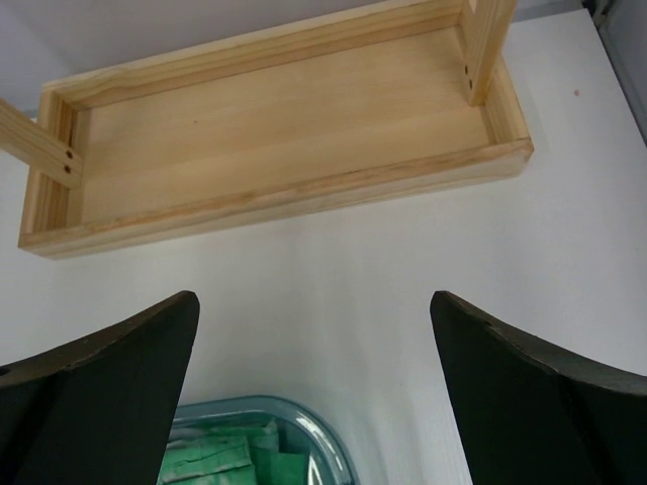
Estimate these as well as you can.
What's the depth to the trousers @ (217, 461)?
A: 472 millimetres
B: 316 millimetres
B
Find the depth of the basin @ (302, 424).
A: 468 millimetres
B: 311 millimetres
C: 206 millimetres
B
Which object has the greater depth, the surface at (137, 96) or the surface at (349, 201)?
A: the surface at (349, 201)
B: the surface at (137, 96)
B
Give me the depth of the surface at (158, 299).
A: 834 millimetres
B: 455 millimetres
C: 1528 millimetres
B
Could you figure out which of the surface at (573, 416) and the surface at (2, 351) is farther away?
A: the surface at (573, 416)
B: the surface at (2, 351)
B
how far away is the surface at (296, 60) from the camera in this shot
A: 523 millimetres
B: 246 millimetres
A
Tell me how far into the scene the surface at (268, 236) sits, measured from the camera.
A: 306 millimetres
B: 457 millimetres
B
